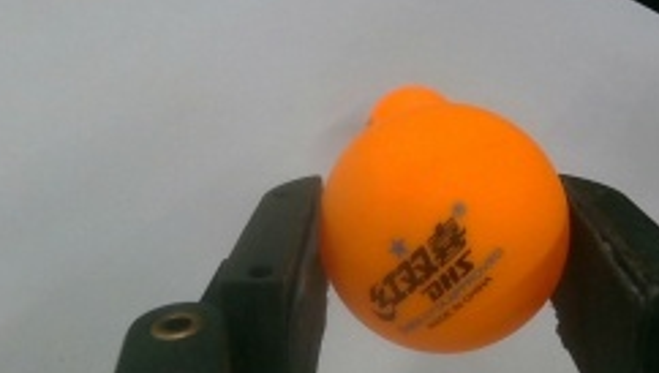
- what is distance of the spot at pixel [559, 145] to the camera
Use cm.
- Around 29.7 cm.
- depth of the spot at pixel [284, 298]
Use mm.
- Around 71 mm.
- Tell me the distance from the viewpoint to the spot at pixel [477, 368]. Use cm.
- Around 20.6 cm.
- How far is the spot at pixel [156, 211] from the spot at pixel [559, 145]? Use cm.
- Around 19.9 cm.
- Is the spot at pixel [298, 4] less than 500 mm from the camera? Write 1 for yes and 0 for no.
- 1
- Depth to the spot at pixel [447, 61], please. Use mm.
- Around 328 mm.
